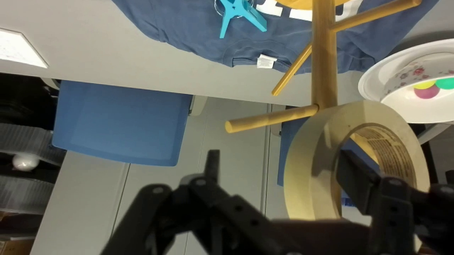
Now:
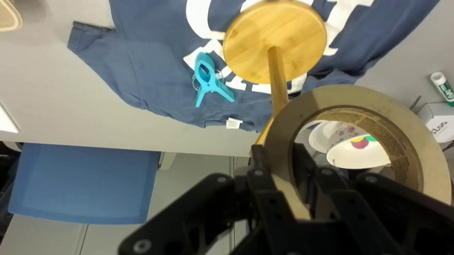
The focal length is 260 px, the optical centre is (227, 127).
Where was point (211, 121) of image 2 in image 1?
[240, 59]
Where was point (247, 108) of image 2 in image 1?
[283, 42]
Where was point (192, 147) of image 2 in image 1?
[220, 91]
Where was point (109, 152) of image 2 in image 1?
[140, 94]
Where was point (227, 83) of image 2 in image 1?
[258, 7]
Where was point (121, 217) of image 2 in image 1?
[153, 158]
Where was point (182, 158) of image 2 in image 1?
[218, 106]
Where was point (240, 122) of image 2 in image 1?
[274, 60]
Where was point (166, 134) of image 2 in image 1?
[192, 73]
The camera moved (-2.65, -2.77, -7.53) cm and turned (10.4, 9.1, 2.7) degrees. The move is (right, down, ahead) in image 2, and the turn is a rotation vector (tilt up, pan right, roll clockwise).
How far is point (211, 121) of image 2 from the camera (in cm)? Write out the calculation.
Same point in image 1: (240, 59)
Lens distortion: small
With the camera's turn undone = (240, 59) rotated by (-10.4, -9.1, -2.7) degrees = (197, 108)
Disparity in x = 197 - 211 = -14 px
Pixels from centre = 197 - 227 = -30 px
Depth = (focal length * move right - pixels from centre * move ahead) / disparity = (260 * (-2.65) - (-30) * (-7.53)) / (-14) = (-689 - 225.9) / (-14) = -914.9 / (-14) = 65.3 cm
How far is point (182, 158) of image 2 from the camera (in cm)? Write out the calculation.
Same point in image 1: (218, 106)
Lens distortion: small
With the camera's turn undone = (218, 106) rotated by (-10.4, -9.1, -2.7) degrees = (176, 155)
Disparity in x = 176 - 182 = -6 px, too small to triangulate
Depth by eye: about 182.6 cm
